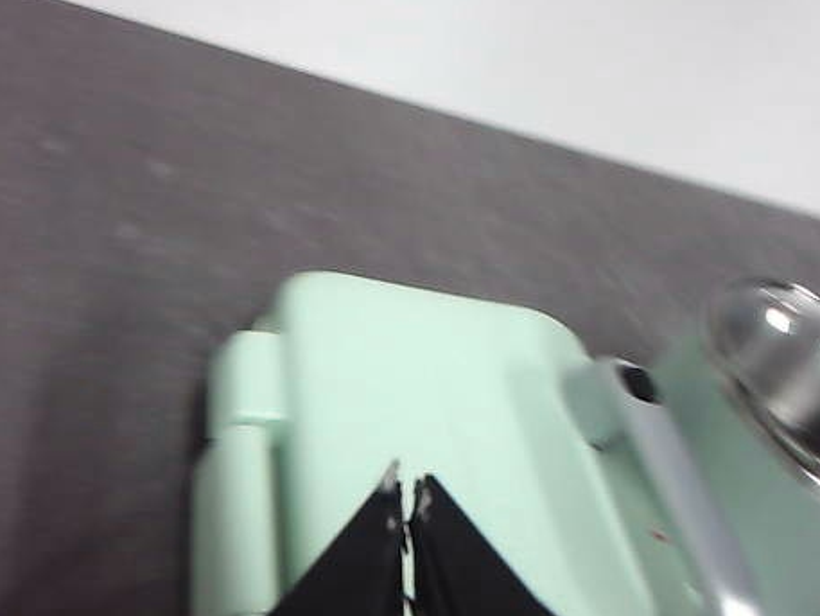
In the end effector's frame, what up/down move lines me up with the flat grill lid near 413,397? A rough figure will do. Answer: 3 inches down
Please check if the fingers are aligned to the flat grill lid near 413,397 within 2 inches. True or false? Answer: false
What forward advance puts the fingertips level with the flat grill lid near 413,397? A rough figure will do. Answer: 8 inches
